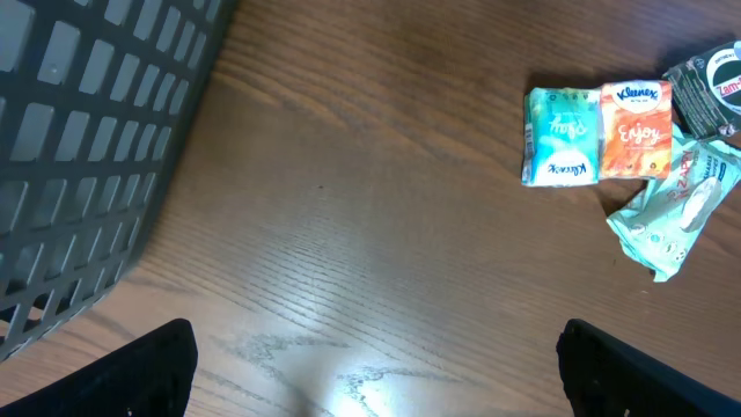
### Along the line the hand is pointing, how far ahead of the fingertips does the teal wipes packet near (660, 221) lie? Use cm.
18.0 centimeters

### relative position of the orange Kleenex pack near (633, 100) wrt fingertips in gripper coords
Use cm.
right: 19.6 centimeters, up: 2.3 centimeters and forward: 21.8 centimeters

### Compute the up-down displacement of the grey plastic basket near (107, 61) from the gripper's pointing axis in the end effector's frame. Use cm.
up: 5.7 centimeters

### How much do the fingers need to go left or right to get in line with the teal wipes packet near (660, 221)? Use cm.
right: 21.8 centimeters

